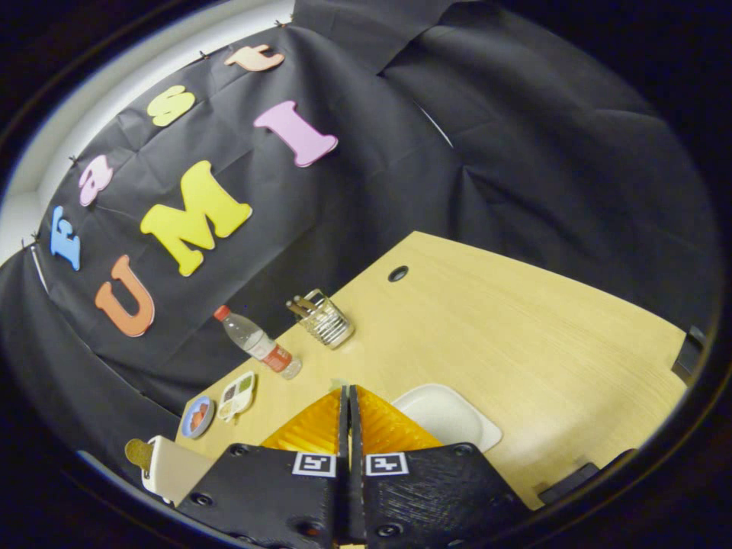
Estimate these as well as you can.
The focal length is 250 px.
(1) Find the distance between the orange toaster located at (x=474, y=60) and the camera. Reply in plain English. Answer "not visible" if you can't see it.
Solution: not visible
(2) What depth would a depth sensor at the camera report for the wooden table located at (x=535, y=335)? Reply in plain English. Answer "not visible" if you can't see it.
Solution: Looks like 24.6 cm.
